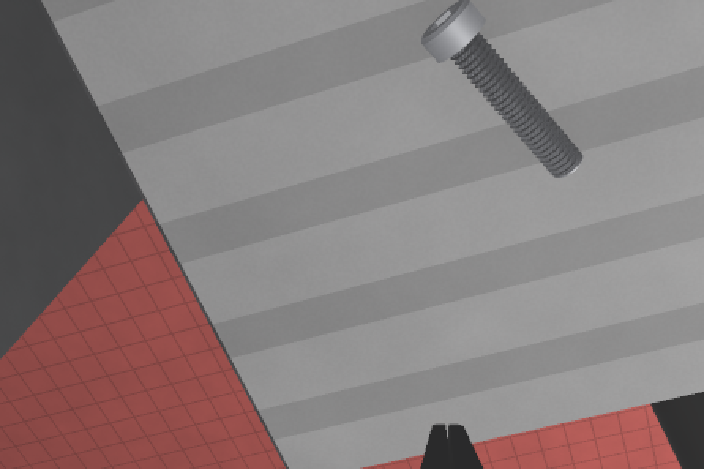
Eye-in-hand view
> How far apart sideways are the gripper tips and the bolt, and in what direction in centimeters? Digits only. Positive means right.
1.1
> How much distance separates the camera from the bolt in centimeters? Digits only.
12.8
> How far back from the lens is point (310, 59) in centimeters? Digits only.
13.6
> what sideways move puts the gripper in line with point (310, 59) in centimeters? Digits only. Count right as positive.
-2.7
> How far does point (520, 419) sit from the gripper fingertips in centimeters? Digits only.
6.6
